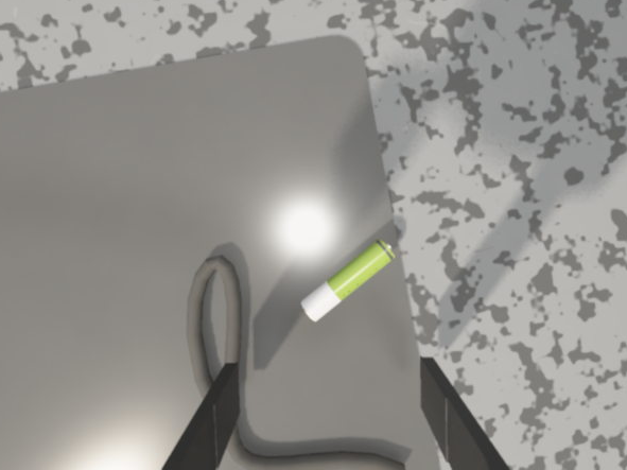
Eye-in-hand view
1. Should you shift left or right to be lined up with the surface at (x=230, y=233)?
left
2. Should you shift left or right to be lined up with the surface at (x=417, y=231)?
right
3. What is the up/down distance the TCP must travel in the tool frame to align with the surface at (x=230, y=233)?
up 2.4 in
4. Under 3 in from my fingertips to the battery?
yes
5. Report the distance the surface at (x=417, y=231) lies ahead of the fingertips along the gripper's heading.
0.7 in
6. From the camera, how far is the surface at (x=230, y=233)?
5.8 in
